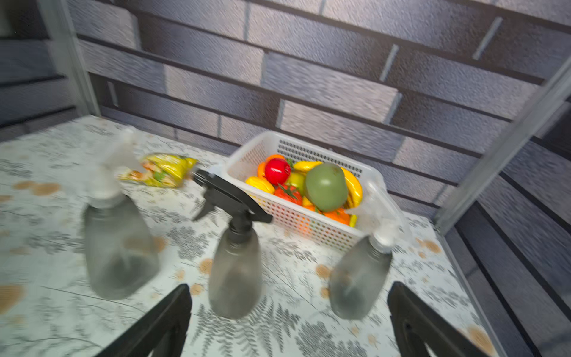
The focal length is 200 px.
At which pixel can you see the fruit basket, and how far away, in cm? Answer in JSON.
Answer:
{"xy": [308, 222], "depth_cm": 39.5}

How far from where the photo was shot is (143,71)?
59.3 centimetres

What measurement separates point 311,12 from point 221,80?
0.285 metres

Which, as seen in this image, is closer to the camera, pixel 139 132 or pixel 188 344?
pixel 188 344

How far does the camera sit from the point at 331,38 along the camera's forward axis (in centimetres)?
47.8

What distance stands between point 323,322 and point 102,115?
900mm

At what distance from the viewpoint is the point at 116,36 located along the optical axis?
555 millimetres

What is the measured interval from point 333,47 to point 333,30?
32 mm

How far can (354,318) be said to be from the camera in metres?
0.333

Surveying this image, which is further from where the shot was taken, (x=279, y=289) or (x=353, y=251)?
(x=279, y=289)

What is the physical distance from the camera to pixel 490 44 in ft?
1.419

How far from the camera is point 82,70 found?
615mm

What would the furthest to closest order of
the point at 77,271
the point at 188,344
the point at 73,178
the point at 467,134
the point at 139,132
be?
the point at 139,132, the point at 467,134, the point at 73,178, the point at 77,271, the point at 188,344

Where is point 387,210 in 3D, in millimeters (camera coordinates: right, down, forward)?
(130, 37, 262)

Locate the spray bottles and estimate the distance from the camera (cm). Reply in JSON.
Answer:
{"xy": [235, 271], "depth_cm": 24.9}

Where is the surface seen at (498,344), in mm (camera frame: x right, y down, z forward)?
(414, 301, 391)

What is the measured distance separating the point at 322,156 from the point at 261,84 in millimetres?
255

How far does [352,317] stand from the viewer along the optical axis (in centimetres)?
33.3

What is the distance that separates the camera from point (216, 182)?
20.8cm
